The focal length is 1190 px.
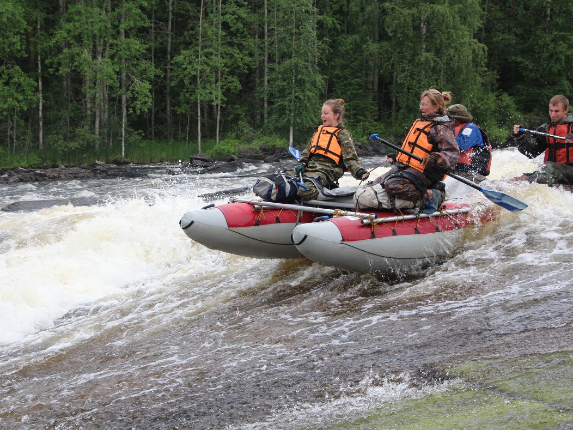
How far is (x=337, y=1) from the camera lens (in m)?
55.6

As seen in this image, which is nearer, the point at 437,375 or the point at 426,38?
the point at 437,375

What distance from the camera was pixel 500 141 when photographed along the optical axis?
4555cm

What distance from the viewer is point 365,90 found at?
2155 inches

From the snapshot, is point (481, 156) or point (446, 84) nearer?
point (481, 156)

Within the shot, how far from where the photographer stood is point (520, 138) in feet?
46.0

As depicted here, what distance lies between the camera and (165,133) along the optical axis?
5140 centimetres

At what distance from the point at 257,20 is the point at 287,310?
40943 mm

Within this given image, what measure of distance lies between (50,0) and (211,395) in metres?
40.4

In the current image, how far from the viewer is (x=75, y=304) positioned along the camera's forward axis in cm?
1130

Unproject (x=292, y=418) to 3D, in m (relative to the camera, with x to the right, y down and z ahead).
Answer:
(0.03, 1.05, 6.14)

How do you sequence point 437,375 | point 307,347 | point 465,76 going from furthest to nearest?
point 465,76 > point 307,347 > point 437,375

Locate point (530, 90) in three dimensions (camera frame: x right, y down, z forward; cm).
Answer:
(1077, -550, 5254)

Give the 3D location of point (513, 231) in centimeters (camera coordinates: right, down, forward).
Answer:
(220, 16, 1151)

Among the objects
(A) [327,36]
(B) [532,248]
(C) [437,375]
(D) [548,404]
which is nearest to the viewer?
(D) [548,404]

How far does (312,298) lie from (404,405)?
13.4 feet

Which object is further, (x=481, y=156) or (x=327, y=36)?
(x=327, y=36)

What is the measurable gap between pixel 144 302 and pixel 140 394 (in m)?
3.93

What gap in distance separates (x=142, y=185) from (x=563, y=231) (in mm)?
18527

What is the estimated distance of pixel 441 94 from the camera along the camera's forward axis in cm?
1120

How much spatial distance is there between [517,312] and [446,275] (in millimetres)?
2025

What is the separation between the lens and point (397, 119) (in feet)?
168

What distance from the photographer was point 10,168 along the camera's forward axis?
35510 millimetres
